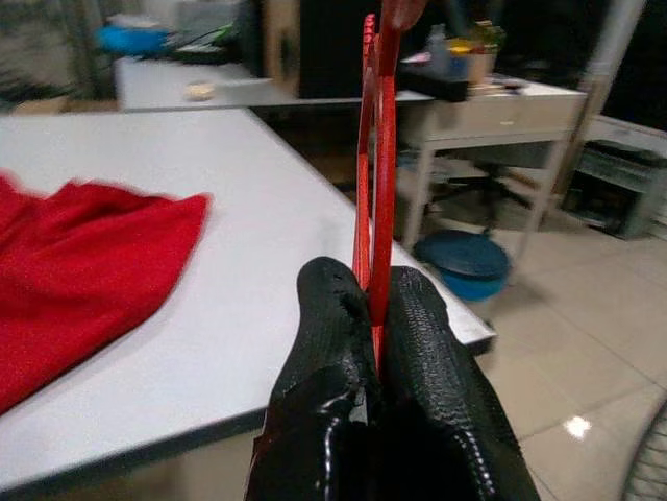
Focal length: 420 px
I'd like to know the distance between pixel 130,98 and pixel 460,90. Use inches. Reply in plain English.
approx 28.7 in
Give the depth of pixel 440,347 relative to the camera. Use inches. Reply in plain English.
2.6 in from the camera.
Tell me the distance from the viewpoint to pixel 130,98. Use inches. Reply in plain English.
Approximately 35.0 in.
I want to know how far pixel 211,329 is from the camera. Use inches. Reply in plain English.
The depth is 11.1 in.
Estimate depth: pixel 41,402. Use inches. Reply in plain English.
I'd say 8.9 in.
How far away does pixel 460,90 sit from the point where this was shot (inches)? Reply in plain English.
The depth is 38.3 in.
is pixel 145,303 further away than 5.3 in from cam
Yes
